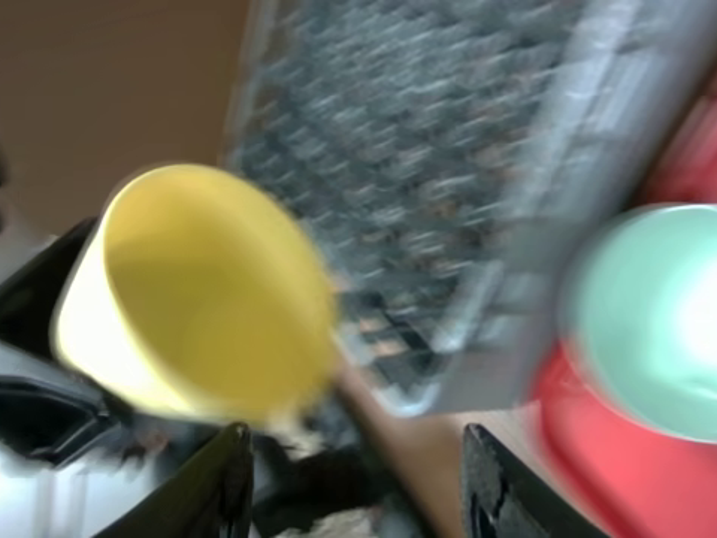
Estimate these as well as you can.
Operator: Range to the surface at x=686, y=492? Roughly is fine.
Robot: Looks like 28 cm.
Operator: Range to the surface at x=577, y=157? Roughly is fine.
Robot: Looks like 28 cm.
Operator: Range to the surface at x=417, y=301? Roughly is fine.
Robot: Looks like 44 cm.
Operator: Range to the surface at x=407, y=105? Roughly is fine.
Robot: Looks like 47 cm.
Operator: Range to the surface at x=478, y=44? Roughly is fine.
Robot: Looks like 40 cm.
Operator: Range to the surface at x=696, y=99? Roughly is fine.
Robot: Looks like 28 cm.
